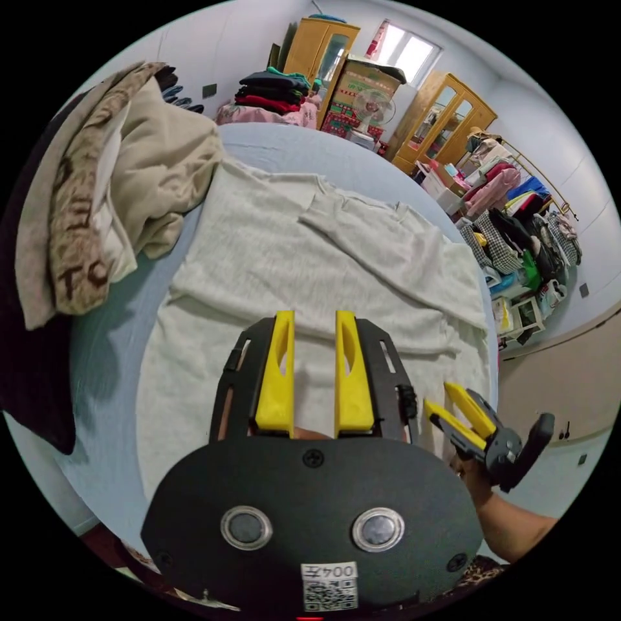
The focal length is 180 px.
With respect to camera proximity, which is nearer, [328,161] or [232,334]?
[232,334]

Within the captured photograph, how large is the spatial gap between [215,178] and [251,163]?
0.534 ft

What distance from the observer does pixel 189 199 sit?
8.97 inches

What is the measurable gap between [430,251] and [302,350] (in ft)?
1.11

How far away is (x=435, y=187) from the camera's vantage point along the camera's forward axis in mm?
1468

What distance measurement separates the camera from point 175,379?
0.16m

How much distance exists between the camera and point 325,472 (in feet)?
0.14

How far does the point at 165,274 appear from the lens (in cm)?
20.2

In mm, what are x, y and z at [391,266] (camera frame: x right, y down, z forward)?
(132, -82, 279)

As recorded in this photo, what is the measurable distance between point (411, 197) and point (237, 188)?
1.577 ft

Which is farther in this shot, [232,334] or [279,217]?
[279,217]

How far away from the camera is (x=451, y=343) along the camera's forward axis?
26.5 cm

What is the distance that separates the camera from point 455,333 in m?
0.28

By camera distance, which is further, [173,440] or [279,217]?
[279,217]

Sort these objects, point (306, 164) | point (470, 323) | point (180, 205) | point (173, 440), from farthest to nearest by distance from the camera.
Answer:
point (306, 164), point (470, 323), point (180, 205), point (173, 440)

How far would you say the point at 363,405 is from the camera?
0.07 m

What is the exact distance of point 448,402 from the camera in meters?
0.24

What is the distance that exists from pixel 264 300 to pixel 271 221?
0.429 feet

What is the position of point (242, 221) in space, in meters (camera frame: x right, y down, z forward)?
(-0.100, -0.137, 0.233)

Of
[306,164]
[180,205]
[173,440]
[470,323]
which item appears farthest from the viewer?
[306,164]

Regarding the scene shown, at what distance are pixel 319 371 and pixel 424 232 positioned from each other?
0.39m

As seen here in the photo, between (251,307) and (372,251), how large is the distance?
20.9cm

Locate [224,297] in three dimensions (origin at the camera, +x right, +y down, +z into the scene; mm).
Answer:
(-99, -22, 193)
